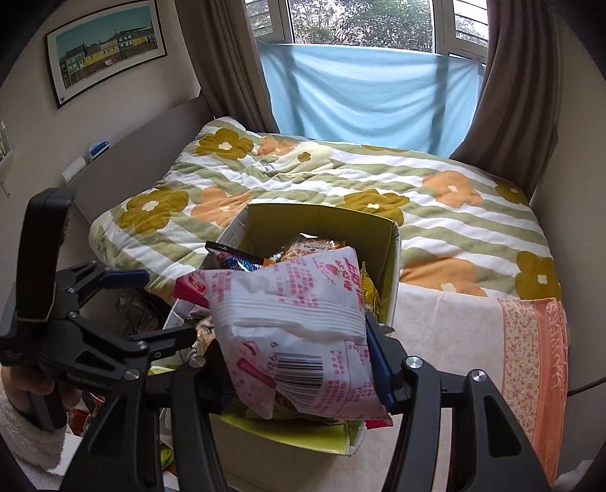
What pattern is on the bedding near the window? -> Large flowers over wavy stripes
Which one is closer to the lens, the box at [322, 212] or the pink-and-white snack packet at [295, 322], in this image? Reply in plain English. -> The pink-and-white snack packet is closer to the camera.
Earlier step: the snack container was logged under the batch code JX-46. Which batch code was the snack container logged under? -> Batch code JX-46
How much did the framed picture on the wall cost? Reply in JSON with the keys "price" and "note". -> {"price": null, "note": "The photo can't show what the picture cost."}
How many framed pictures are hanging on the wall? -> There is one framed picture on the wall.
